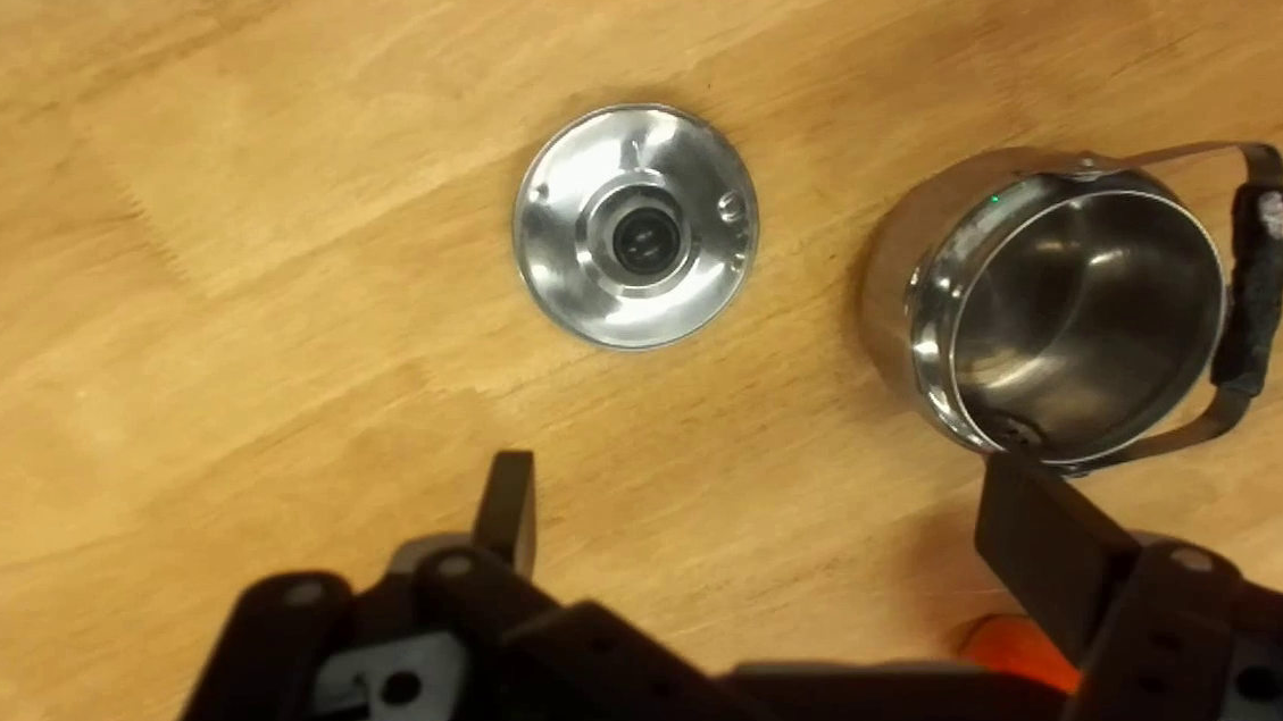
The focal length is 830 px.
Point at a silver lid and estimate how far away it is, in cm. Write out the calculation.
Pixel: (634, 203)
Edges: (525, 281), (746, 170)
Apparent size = sqrt((746 - 525)**2 + (281 - 170)**2) = 247 px
Physical size ~ 9.4 cm
Distance from the camera = focal length * physical size / apparent size = 830 * 9.4 / 247 = 31.6 cm
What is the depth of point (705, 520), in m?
0.384
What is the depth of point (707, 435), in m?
0.368
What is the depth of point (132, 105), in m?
0.301
